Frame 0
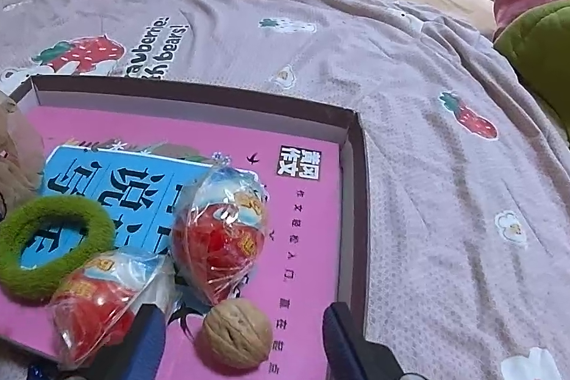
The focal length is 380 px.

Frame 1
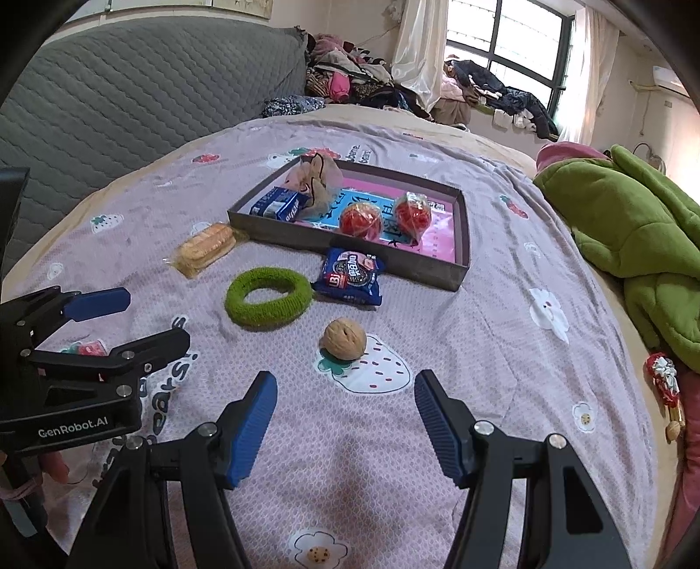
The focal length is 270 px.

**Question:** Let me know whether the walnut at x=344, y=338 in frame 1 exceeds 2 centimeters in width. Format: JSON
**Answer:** {"answer": true}

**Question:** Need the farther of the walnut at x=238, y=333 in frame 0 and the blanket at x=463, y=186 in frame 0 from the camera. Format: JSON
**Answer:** {"answer": "blanket"}

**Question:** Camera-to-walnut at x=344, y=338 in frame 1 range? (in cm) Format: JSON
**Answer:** {"answer_cm": 20.0}

